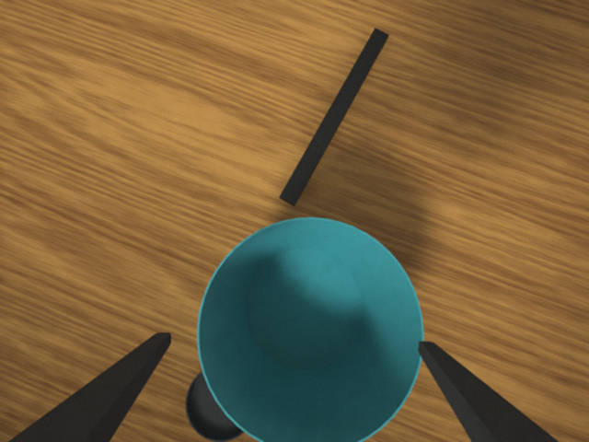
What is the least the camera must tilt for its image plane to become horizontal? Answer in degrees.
9
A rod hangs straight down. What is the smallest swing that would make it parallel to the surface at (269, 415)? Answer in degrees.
5
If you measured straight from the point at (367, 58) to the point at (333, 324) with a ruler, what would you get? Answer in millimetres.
258
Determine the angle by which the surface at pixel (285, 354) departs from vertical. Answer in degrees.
90
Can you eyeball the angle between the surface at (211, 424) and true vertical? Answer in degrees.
89
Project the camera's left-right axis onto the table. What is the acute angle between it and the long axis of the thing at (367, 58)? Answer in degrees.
61
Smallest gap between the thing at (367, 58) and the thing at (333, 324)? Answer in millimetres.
38
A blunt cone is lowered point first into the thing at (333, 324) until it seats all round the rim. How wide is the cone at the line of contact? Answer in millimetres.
129
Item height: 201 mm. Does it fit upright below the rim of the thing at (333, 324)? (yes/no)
No.
